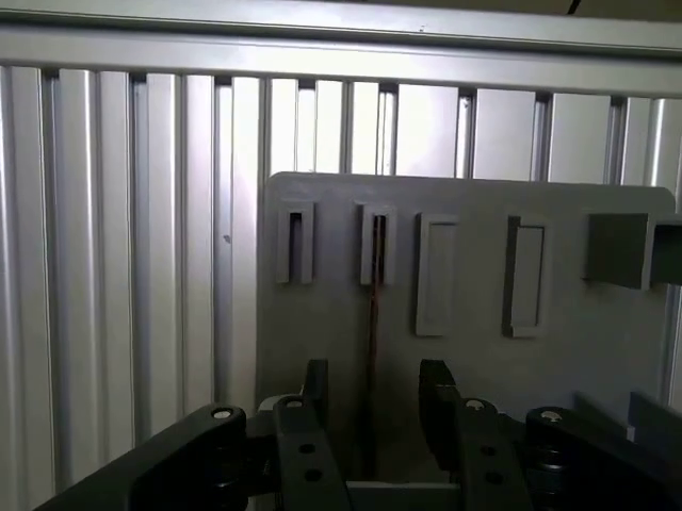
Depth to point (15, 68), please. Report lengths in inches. About 7.6 inches
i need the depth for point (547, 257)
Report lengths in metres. About 0.199 metres
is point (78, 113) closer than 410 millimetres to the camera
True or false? True
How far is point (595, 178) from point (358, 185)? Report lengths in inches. About 4.8 inches
